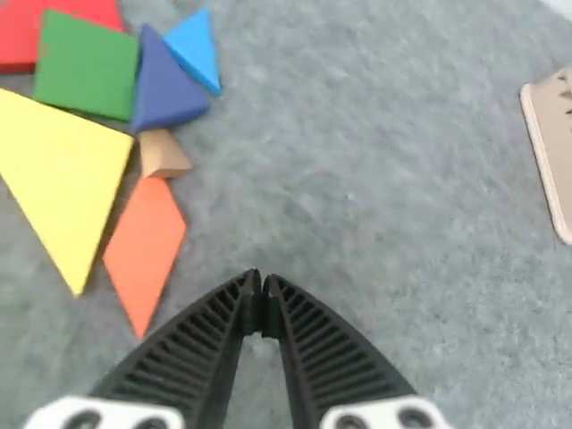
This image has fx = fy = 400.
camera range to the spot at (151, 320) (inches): 7
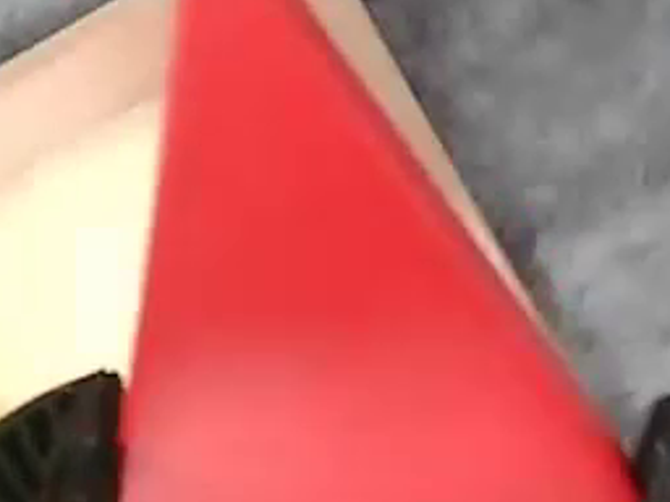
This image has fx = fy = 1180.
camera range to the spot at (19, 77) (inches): 5
